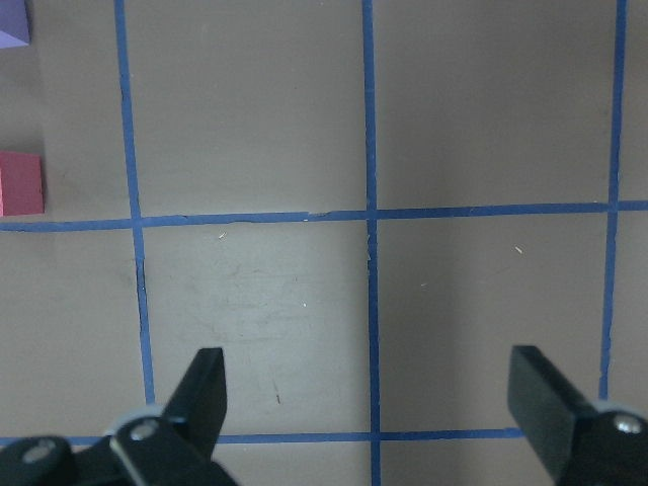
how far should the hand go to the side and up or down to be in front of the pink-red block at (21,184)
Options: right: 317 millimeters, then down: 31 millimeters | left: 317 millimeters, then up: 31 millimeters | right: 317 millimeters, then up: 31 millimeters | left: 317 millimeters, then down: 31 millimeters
left: 317 millimeters, then up: 31 millimeters
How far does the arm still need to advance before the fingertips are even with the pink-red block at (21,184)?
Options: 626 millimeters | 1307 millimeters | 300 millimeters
300 millimeters
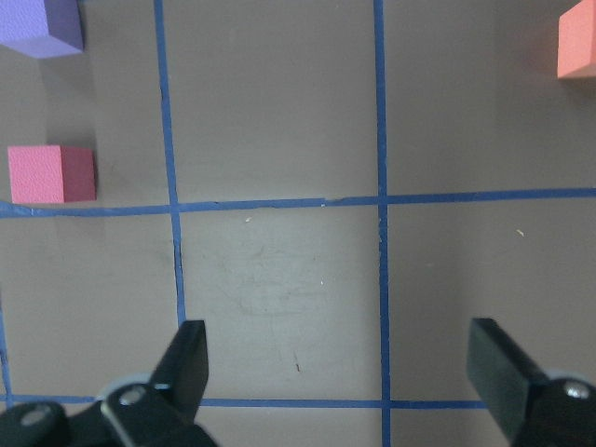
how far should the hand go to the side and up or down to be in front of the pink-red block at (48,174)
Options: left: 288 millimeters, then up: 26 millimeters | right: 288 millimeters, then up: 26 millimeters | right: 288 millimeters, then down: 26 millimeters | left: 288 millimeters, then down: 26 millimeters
left: 288 millimeters, then up: 26 millimeters
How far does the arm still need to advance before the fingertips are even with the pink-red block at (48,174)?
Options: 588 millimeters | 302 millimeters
302 millimeters
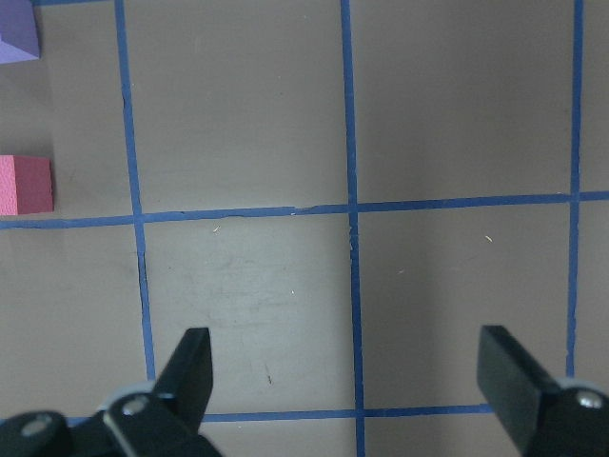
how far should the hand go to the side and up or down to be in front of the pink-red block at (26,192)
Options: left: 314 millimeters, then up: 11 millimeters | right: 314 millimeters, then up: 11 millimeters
left: 314 millimeters, then up: 11 millimeters
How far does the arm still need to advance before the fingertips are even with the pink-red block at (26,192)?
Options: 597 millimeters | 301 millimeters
301 millimeters
